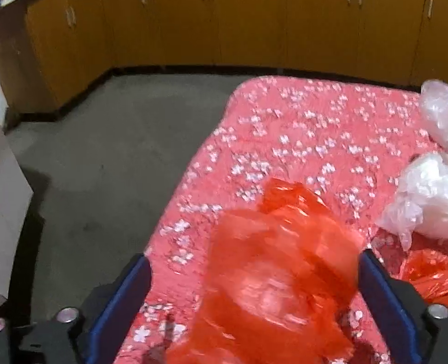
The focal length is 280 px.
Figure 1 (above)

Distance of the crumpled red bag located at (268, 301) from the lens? 3.4 inches
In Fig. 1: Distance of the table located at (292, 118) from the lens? 10.7 inches
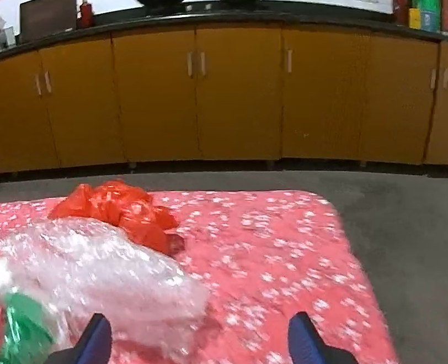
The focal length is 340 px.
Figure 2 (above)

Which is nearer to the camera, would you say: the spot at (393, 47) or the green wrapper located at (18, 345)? the green wrapper located at (18, 345)
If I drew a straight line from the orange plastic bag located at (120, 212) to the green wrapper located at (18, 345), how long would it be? 6.0 inches
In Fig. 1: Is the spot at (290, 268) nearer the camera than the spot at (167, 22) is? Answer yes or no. yes
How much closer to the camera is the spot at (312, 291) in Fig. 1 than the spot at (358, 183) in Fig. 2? 57.0 inches
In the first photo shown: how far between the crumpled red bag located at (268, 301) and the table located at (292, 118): 8.5 inches
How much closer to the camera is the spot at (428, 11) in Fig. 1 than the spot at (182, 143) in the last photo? 26.4 inches
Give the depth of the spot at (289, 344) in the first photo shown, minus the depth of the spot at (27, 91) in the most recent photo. -54.5 inches
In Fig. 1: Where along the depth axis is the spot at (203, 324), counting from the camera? 3.8 inches
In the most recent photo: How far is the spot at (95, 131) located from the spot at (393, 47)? 58.3 inches
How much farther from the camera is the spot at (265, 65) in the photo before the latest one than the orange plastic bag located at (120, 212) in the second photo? 46.1 inches
